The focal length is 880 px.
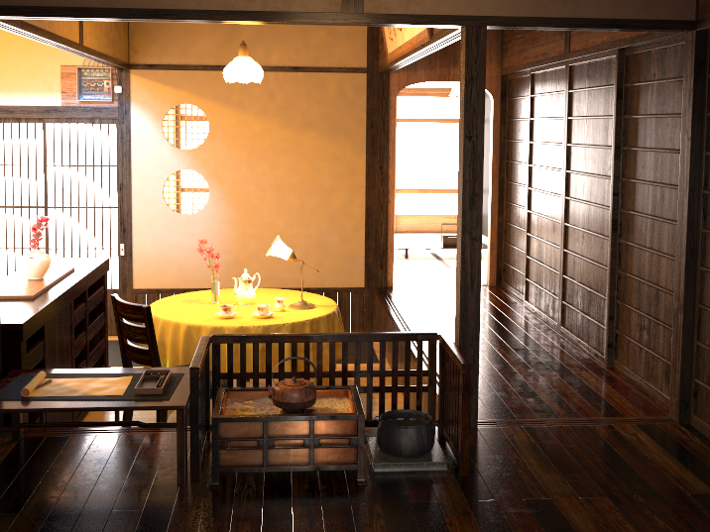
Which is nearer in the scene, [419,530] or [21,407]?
[419,530]

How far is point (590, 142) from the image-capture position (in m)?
5.86

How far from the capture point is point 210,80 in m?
7.90

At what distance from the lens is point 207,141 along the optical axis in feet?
26.2

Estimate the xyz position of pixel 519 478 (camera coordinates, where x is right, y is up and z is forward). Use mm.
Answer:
(711, -915, 3869)

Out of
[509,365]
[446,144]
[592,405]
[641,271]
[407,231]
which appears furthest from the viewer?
[446,144]

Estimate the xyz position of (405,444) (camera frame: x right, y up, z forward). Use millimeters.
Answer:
(222, -787, 3951)

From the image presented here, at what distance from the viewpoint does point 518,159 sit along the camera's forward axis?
783 cm

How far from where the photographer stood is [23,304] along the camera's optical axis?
479 centimetres

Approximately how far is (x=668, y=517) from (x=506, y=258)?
4921mm

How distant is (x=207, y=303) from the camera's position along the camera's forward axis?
6.24 meters

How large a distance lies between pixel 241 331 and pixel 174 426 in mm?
1827

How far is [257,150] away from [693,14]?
456cm

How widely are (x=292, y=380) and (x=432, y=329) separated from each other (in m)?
2.83

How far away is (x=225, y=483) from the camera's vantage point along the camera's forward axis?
149 inches

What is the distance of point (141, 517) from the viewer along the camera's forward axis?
3463mm

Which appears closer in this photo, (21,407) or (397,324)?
(21,407)

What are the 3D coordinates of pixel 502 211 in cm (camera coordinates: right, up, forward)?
(140, 52, 831)

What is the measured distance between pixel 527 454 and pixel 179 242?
15.6ft

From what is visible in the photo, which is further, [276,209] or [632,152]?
[276,209]

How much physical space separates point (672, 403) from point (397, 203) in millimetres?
12206

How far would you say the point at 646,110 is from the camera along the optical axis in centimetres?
506

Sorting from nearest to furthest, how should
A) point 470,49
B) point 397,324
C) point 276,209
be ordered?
point 470,49 < point 397,324 < point 276,209
